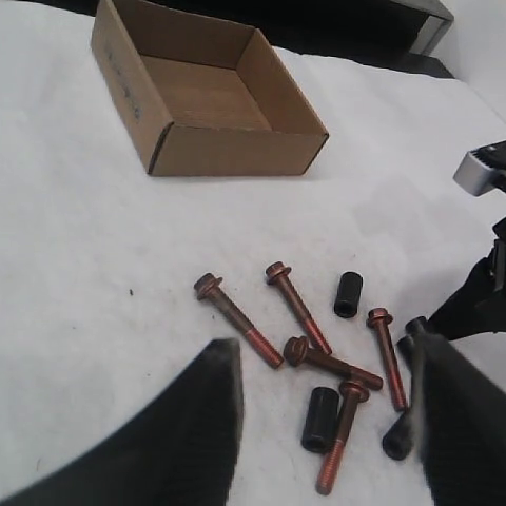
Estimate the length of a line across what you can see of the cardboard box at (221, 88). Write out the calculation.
Physical span ≈ 15.8 cm
Endpoints: (108, 88), (299, 88)
Span in the image = 299 - 108 = 191 px
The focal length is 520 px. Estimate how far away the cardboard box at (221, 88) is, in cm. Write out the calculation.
Depth = focal length * physical span / span in the image = 520 * 15.8 / 191 = 43.0 cm
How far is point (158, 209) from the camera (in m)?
0.362
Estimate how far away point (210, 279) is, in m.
0.326
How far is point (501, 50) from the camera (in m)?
0.794
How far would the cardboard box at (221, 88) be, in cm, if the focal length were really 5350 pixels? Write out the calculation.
Depth = focal length * physical span / span in the image = 5350 * 15.8 / 191 = 442.6 cm
